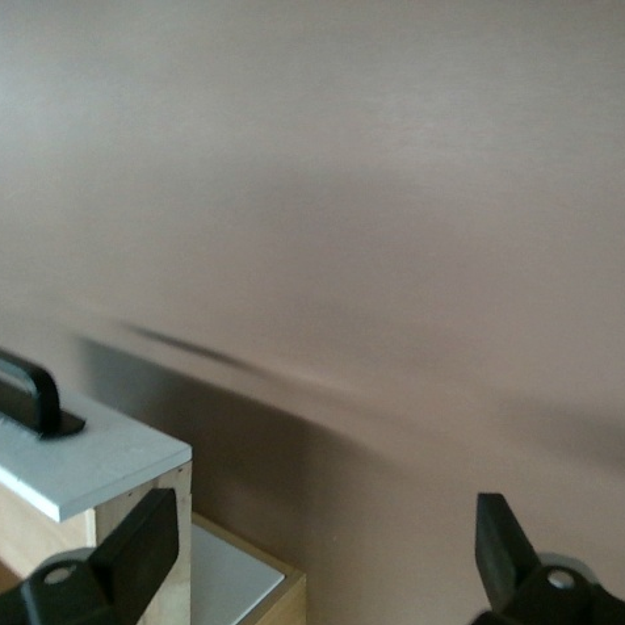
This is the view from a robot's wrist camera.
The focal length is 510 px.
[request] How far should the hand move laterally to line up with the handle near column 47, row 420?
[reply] It comes to 17.4 centimeters left.
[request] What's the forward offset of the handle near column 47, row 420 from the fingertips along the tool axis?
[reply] Close to 13.2 centimeters.
